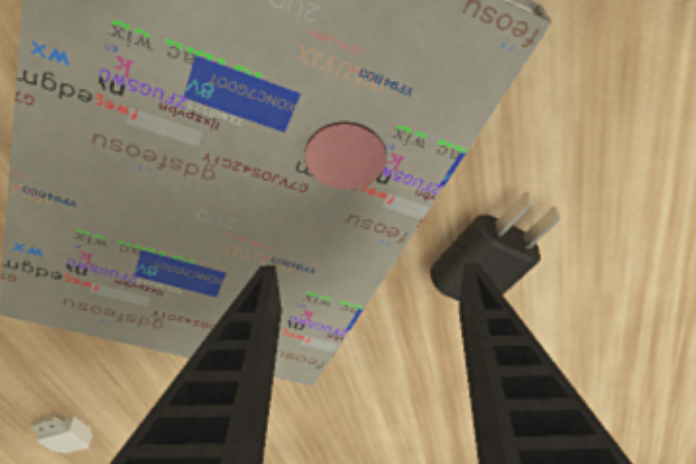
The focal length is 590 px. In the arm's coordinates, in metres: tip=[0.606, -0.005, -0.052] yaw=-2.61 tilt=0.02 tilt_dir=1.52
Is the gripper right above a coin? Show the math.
Coin: pixel (346, 156)
Going straight down, the gripper lands at: (372, 167)
Offset right in the image ≈ -0.008 m
Offset up in the image ≈ 0.005 m
Image right, in the arm's axes = (cos(yaw), sin(yaw)) = (cos(-2.61), sin(-2.61)) = (-0.862, -0.507)
Image up, in the arm's axes = (-sin(yaw), cos(yaw)) = (0.507, -0.862)
Move = offset right × image right + offset up × image up = -0.008 × (-0.862, -0.507) + 0.005 × (0.507, -0.862) = (0.009, 0.000) m
Target = tip + move = (0.606, -0.005) + (0.009, 0.000) = (0.615, -0.005) m
Length of the move = √(0.009² + 0.000²) = 0.009 m
Lined up (within 0.02 m)? 0.009 < 0.02, so yes
